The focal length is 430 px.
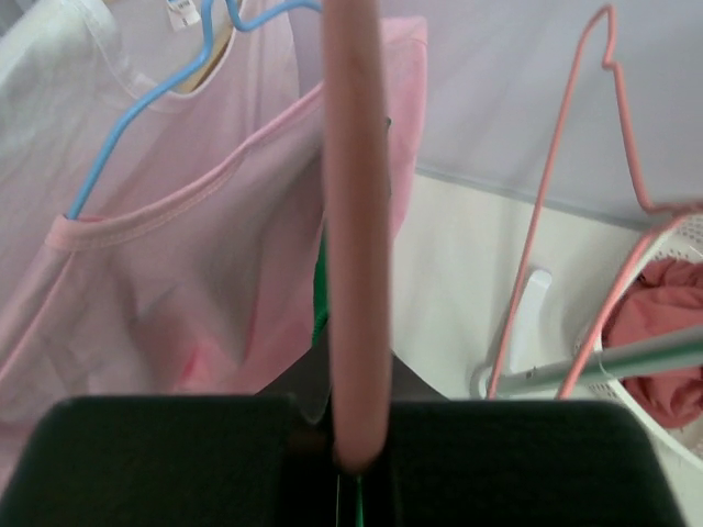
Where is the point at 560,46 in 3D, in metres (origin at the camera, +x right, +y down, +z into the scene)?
(0.214, -0.229, 0.442)

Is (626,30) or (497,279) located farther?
(497,279)

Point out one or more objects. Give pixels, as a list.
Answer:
- thin blue wire hanger [107,153]
- thick pink hanger [357,220]
- pale pink garment [198,253]

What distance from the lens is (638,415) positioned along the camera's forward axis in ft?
1.613

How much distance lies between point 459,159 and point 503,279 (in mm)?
190

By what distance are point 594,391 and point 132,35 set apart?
0.628 metres

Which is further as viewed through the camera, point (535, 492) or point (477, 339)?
point (477, 339)

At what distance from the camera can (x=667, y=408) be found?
0.539m

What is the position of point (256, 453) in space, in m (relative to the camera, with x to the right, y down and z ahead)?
(-0.007, 0.014, 0.032)

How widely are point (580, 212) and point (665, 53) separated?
0.961 ft

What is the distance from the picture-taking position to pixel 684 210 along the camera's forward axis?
2.078 ft

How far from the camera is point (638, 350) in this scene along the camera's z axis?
29.0 centimetres

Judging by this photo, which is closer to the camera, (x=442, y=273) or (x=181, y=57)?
(x=181, y=57)

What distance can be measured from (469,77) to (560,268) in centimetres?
31.9

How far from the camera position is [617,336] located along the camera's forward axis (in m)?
0.535

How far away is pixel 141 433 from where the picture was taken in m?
0.033

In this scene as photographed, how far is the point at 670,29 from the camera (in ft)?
1.325

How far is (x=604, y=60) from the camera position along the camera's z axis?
1.453ft
